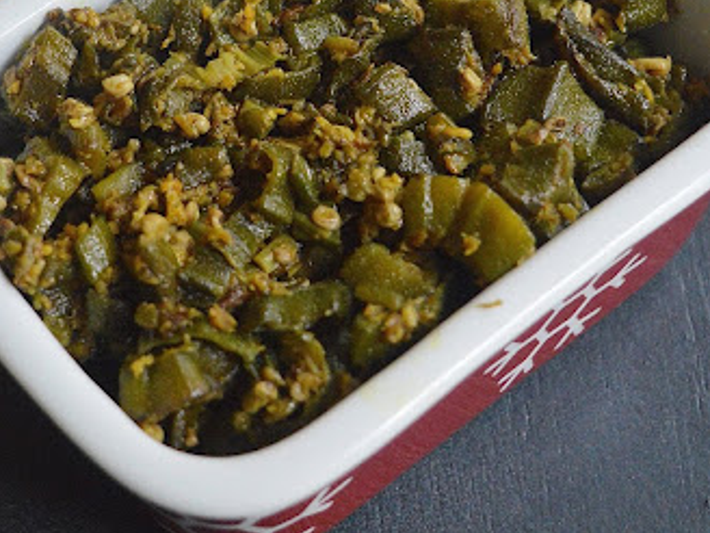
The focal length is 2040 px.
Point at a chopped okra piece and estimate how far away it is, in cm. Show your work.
Pixel: (488, 235)
Edge pixels: (470, 185), (498, 278)
Apparent span = sqrt((498 - 470)**2 + (278 - 185)**2) = 97 px
True span ~ 1.7 cm
Distance = focal length * true span / apparent span = 2040 * 1.7 / 97 = 35.8 cm
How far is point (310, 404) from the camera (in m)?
0.35
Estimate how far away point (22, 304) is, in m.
0.35
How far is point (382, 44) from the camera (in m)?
0.39
